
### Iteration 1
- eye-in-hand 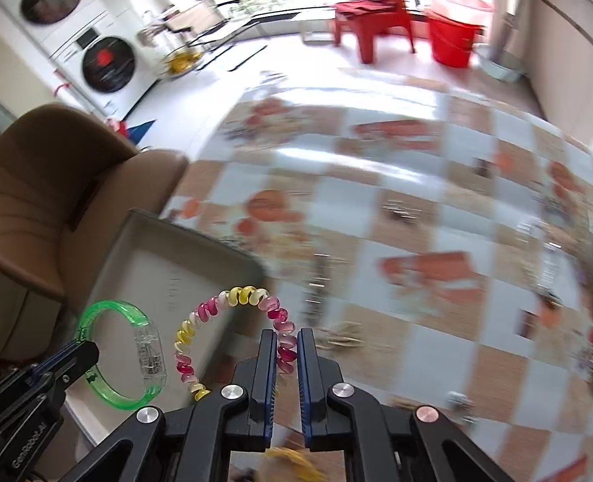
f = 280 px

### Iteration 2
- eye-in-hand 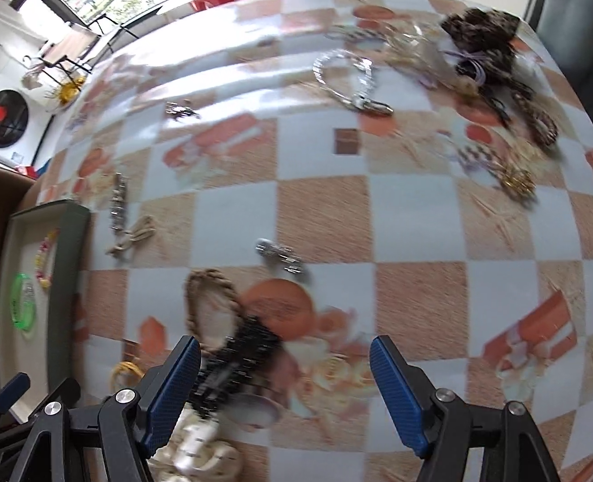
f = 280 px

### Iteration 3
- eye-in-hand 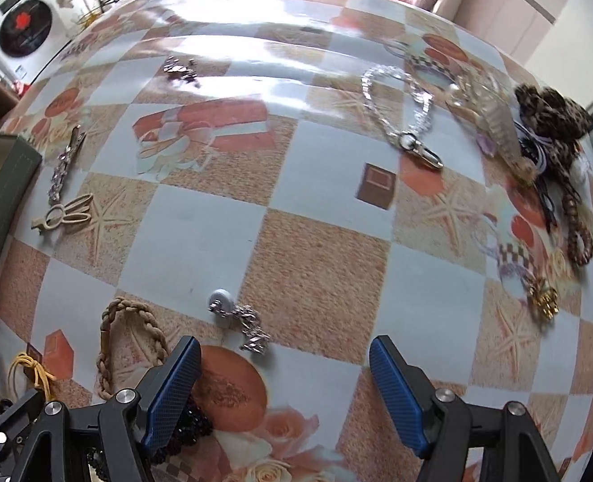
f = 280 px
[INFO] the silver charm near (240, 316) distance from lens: 0.120 m
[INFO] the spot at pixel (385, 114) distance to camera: 0.166 m
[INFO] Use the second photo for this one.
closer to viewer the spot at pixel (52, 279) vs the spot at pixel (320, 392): the spot at pixel (320, 392)
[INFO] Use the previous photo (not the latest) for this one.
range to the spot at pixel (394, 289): 0.165 m
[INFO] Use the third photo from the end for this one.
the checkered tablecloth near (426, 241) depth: 0.246 m
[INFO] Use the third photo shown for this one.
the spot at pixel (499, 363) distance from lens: 0.118 m
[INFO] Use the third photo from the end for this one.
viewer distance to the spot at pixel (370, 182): 0.287 m
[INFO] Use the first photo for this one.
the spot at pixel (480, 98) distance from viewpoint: 0.294 m
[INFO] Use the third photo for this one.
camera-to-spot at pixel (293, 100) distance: 0.166 m
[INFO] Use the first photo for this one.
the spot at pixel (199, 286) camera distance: 0.277 m
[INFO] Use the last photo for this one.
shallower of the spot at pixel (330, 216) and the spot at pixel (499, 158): the spot at pixel (330, 216)
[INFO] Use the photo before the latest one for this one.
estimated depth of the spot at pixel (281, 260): 0.184 m
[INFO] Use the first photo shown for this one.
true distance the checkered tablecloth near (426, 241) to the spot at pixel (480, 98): 0.259 m
